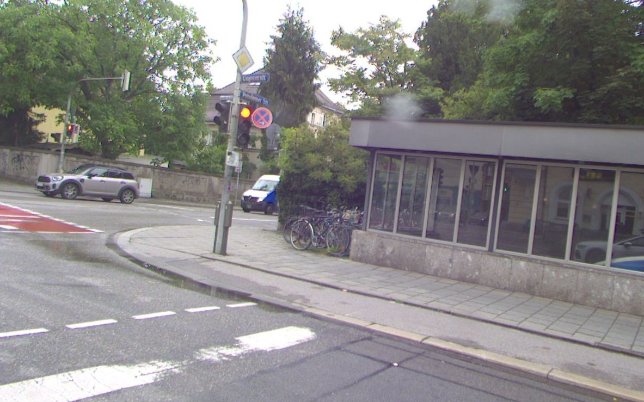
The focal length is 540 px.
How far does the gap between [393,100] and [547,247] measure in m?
12.9

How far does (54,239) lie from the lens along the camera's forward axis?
36.6 ft

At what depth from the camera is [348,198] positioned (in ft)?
56.6

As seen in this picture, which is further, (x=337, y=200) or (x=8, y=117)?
(x=8, y=117)

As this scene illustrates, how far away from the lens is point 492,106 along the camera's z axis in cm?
1361

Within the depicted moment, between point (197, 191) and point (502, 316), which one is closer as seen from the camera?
point (502, 316)

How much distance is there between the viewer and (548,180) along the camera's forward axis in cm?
1331

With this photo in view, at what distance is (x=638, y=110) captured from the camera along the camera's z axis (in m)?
11.9

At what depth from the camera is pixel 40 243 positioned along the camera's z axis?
1044cm

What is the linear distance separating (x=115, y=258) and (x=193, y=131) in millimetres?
24322

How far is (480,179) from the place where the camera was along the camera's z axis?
14376mm

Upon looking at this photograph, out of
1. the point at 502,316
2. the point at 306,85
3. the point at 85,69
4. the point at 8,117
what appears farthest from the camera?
the point at 306,85

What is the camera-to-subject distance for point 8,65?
83.7 feet

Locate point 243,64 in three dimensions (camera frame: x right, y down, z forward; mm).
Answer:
(-1579, -2701, 11205)

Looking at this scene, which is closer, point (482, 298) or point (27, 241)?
point (482, 298)

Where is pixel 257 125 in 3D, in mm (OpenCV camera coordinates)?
(-1308, -1481, 11176)

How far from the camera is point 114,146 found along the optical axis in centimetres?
3125

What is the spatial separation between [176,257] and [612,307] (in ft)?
26.0

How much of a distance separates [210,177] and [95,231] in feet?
78.2

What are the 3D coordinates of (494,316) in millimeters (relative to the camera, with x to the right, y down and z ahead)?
(2528, 1620, 7659)

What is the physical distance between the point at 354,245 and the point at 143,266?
457 cm

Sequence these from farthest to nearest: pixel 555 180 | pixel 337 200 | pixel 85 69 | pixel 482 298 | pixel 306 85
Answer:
pixel 306 85 > pixel 85 69 > pixel 337 200 > pixel 555 180 > pixel 482 298

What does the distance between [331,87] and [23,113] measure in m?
18.6
